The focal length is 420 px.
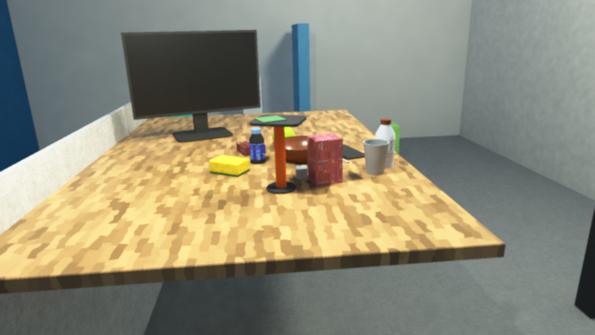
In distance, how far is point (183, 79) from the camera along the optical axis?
1.606m

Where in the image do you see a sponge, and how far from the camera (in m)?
[229,166], 1.190 m

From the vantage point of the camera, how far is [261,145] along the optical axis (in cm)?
129.0

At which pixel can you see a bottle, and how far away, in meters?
(257, 147), 1.286 meters

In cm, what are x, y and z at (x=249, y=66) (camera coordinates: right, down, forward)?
(-19.5, -40.8, 169.6)

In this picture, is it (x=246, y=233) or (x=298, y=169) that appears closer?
(x=246, y=233)

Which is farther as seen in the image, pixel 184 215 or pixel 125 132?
pixel 125 132

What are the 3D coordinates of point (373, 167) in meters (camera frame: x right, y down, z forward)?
(0.212, 0.001, 1.167)

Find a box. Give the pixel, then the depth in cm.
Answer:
[325,159], 109.1 cm

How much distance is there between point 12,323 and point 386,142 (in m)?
0.996

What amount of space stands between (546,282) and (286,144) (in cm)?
162.9

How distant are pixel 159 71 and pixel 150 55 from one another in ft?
0.207

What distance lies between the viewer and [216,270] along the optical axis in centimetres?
74.6

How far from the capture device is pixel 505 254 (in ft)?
7.844

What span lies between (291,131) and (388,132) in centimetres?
38.0

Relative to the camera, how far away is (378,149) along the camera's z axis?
114.3 cm

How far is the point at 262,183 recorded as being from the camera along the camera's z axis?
113.4 centimetres

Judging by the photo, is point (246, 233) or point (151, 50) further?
point (151, 50)

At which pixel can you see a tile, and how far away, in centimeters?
(270,119), 102.1 centimeters

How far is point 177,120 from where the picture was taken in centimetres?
201.3

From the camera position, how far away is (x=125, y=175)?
48.58 inches
